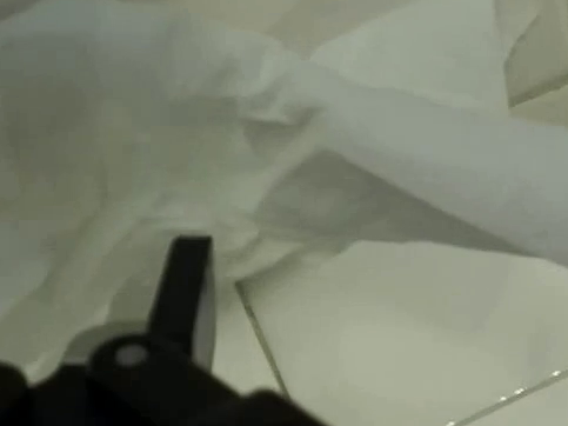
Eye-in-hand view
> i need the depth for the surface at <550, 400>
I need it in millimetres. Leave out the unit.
301
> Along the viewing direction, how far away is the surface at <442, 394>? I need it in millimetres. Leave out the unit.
286
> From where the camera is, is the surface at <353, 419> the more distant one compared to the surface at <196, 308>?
yes
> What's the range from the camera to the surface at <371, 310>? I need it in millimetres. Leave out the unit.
259
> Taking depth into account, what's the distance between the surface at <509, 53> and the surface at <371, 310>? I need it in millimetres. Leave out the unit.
85
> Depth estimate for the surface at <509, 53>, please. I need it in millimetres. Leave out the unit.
226
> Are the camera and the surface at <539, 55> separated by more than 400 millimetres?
no
